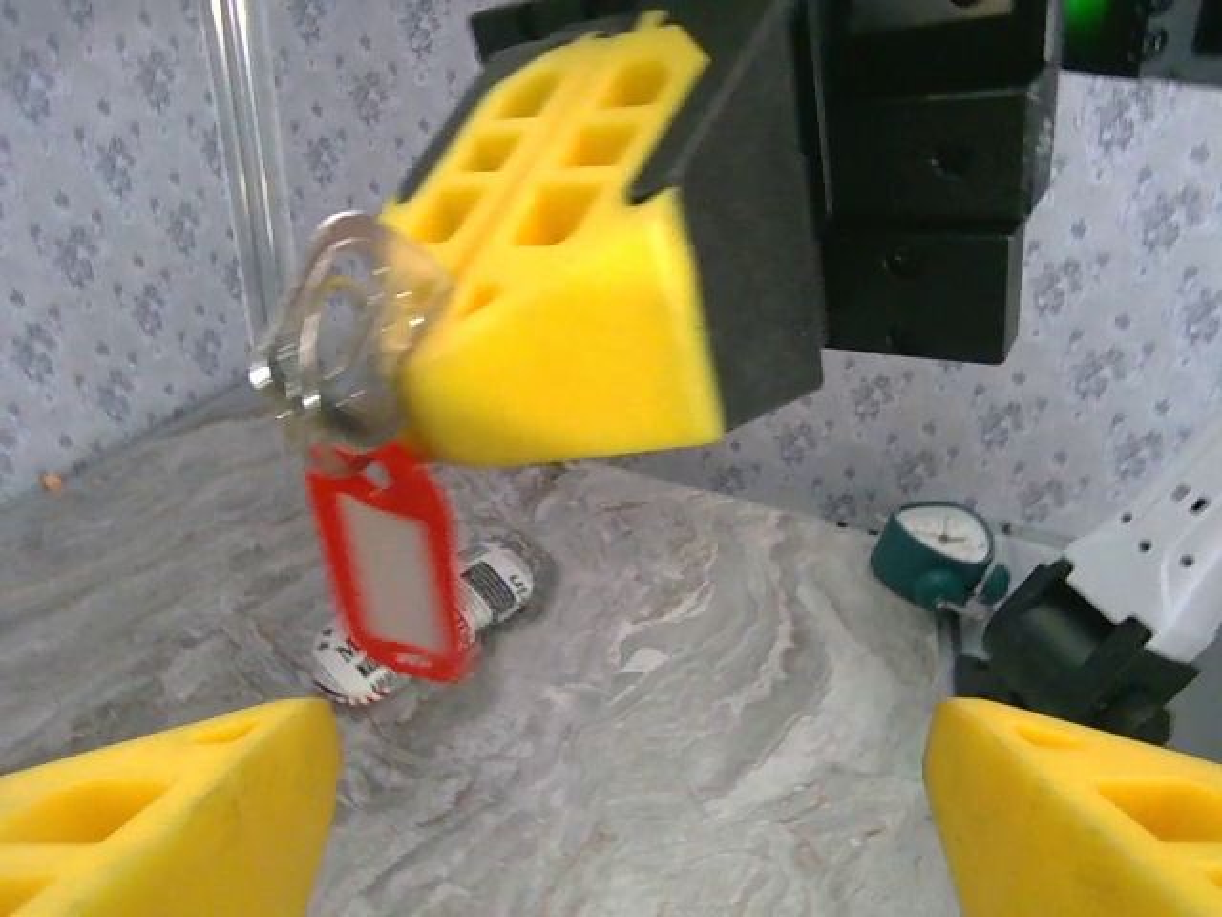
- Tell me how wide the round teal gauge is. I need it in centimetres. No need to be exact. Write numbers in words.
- Nine centimetres
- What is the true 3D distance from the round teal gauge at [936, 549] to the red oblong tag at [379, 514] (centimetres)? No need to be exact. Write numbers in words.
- Fifty-six centimetres
